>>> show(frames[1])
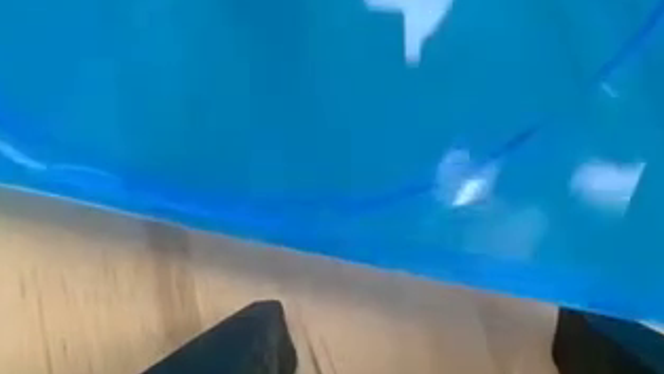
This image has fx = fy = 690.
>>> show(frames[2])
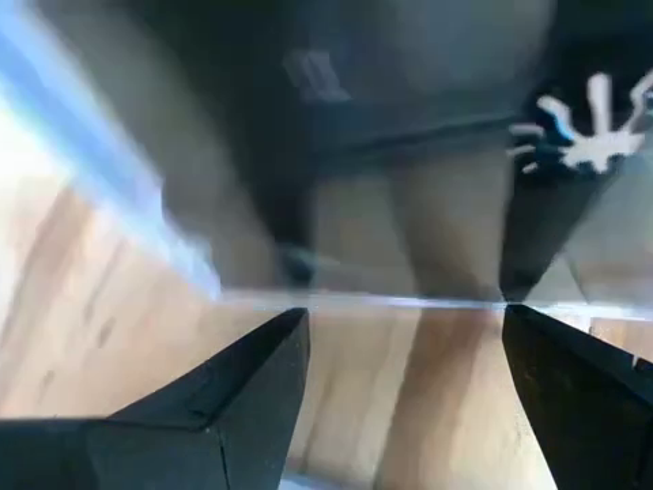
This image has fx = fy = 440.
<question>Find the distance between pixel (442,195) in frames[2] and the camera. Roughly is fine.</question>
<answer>7 centimeters</answer>
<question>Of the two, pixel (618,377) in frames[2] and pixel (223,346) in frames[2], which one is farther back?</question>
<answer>pixel (223,346) in frames[2]</answer>
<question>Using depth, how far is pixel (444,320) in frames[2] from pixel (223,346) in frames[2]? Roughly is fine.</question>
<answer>5 centimeters</answer>
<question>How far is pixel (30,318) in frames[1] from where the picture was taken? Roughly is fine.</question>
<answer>11 centimeters</answer>
